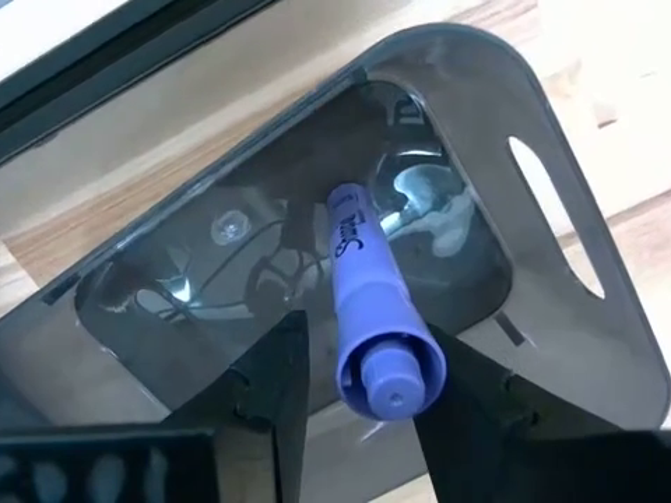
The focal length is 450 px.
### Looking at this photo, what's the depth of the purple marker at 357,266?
About 10.7 cm

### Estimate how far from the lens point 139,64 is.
About 14.9 cm

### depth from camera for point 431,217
About 19.1 cm

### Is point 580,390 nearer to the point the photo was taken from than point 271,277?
Yes

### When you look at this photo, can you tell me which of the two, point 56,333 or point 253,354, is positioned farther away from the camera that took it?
Point 56,333

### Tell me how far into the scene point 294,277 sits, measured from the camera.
About 19.9 cm

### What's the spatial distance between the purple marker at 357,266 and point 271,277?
About 9.8 cm

